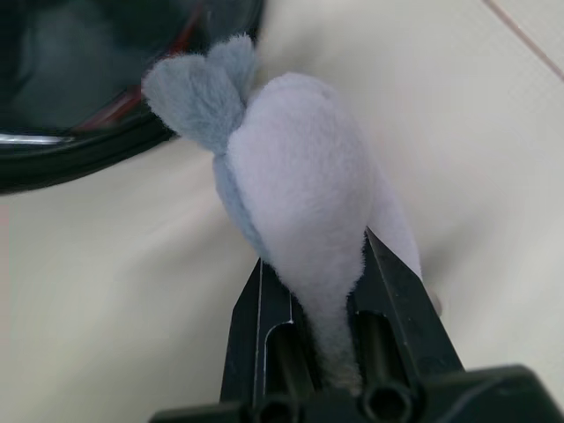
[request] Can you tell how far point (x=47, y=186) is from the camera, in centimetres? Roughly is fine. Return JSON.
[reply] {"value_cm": 11}
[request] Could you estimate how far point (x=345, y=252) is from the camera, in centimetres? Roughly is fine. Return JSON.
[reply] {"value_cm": 6}
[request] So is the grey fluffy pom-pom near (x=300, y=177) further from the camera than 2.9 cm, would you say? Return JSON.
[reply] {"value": true}
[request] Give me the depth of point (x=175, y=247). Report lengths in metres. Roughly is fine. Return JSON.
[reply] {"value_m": 0.11}
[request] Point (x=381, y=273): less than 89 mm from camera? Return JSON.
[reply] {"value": true}
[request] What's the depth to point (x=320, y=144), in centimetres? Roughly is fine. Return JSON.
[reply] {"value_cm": 7}
